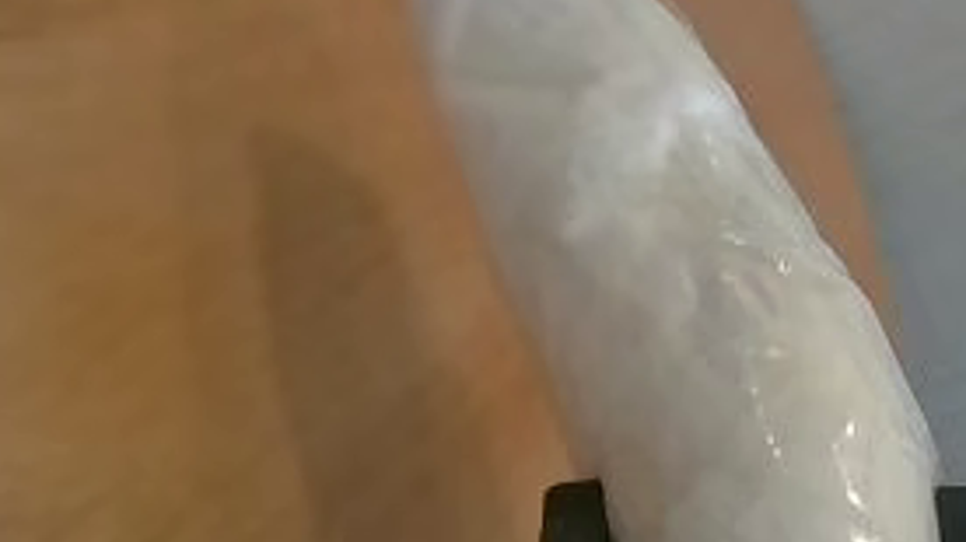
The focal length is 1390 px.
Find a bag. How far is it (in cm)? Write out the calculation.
Pixel: (680, 344)
Edge pixels: (567, 429), (881, 318)
Span in pixels = √((881 − 567)² + (429 − 318)²) = 333 px
Physical span ≈ 4.2 cm
Distance = focal length × physical span / span in pixels = 1390 × 4.2 / 333 = 17.5 cm
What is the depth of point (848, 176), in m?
0.483
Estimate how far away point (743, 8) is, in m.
0.471
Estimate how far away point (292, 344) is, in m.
0.214
